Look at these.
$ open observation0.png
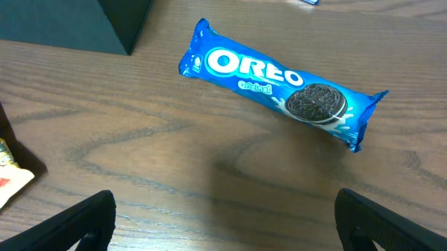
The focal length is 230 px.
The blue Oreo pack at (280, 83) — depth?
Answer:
~0.192 meters
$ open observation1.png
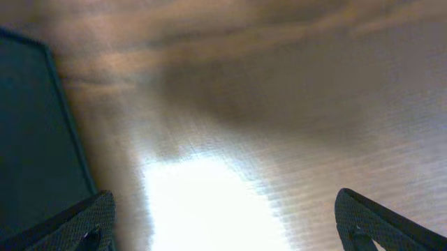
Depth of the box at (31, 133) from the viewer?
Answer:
~0.118 meters
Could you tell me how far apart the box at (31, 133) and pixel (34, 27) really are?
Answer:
~0.074 meters
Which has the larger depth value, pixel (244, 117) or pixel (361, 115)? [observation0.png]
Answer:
pixel (244, 117)
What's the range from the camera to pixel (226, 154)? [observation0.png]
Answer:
~0.210 meters
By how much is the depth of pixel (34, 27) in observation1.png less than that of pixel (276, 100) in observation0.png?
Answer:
0.056 meters
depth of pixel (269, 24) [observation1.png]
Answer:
~0.141 meters
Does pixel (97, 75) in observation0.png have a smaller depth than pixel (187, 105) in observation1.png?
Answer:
no
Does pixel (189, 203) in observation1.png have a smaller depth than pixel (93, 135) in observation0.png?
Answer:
yes
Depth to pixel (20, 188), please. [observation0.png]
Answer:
~0.188 meters
